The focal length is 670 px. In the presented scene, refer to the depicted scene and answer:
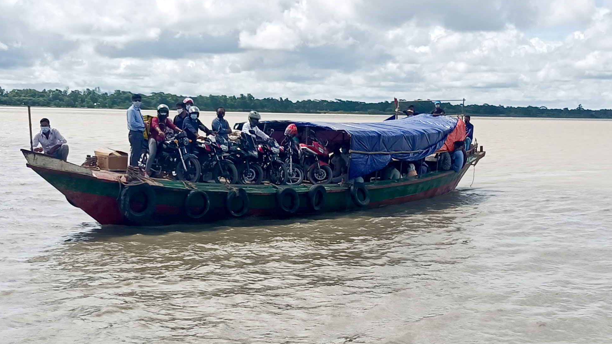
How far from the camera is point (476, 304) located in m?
8.22

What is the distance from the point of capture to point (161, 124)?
12726 mm

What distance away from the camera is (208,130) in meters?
13.3

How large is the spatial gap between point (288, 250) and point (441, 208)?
254 inches

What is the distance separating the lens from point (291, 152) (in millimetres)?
14317

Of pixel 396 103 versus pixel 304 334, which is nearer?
pixel 304 334

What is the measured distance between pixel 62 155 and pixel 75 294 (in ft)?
17.7

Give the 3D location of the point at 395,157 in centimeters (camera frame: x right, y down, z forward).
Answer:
(218, -35, 1601)

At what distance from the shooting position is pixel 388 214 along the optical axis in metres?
15.1

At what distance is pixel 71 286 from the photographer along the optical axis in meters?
8.84

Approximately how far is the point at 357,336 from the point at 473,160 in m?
14.4

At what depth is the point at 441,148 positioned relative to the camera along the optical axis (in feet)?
58.9

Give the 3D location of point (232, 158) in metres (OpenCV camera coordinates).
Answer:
(-1.48, -0.26, 13.63)

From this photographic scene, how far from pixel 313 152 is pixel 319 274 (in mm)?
5385

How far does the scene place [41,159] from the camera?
11356 mm

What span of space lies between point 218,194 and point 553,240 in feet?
20.8

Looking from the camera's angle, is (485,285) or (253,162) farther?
(253,162)

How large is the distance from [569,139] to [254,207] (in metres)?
46.8

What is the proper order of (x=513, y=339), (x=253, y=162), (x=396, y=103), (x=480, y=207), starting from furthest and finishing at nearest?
(x=396, y=103), (x=480, y=207), (x=253, y=162), (x=513, y=339)

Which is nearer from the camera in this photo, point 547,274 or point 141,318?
point 141,318

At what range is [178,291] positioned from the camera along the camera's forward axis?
338 inches

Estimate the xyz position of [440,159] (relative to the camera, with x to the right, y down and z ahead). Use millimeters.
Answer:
(3758, -347, 18357)

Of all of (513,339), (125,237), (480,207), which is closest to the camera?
(513,339)
